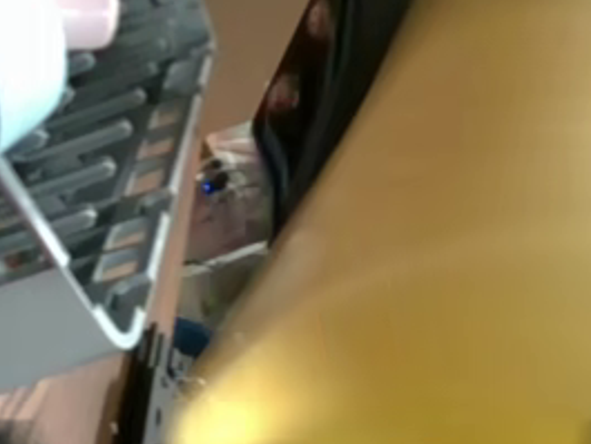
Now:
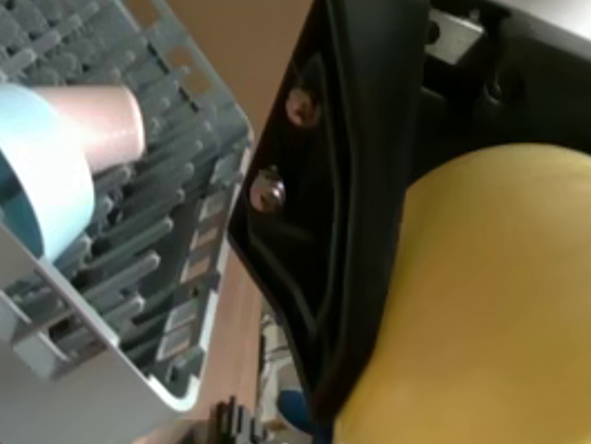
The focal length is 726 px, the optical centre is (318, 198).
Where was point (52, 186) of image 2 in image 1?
[18, 58]
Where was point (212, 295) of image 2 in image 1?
[164, 217]
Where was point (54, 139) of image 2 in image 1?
[29, 0]
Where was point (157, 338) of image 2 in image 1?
[93, 254]
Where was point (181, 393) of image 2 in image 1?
[125, 327]
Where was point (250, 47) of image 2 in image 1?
out of view
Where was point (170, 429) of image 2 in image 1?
[87, 352]
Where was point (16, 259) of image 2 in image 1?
out of view
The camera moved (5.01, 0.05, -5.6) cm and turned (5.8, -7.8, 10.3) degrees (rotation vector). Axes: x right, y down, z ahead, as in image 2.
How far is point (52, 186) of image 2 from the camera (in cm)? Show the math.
In image 1: (18, 58)
Lens distortion: small
With the camera's turn undone = (18, 58) rotated by (-5.8, 7.8, -10.3) degrees = (118, 181)
Shift in x = 118 - 52 = 66 px
Pixels from centre = 118 - 318 = -200 px
Depth = (focal length * move right - pixels from centre * move ahead) / shift = (726 * 5.01 - (-200) * (-5.6)) / 66 = (3637.26 - 1120) / 66 = 2517.26 / 66 = 38.1 cm
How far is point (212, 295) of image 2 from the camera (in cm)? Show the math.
In image 1: (164, 217)
Lens distortion: small
With the camera's turn undone = (164, 217) rotated by (-5.8, 7.8, -10.3) degrees = (276, 308)
Shift in x = 276 - 212 = 64 px
Pixels from centre = 276 - 318 = -42 px
Depth = (focal length * move right - pixels from centre * move ahead) / shift = (726 * 5.01 - (-42) * (-5.6)) / 64 = (3637.26 - 235.2) / 64 = 3402.06 / 64 = 53.2 cm
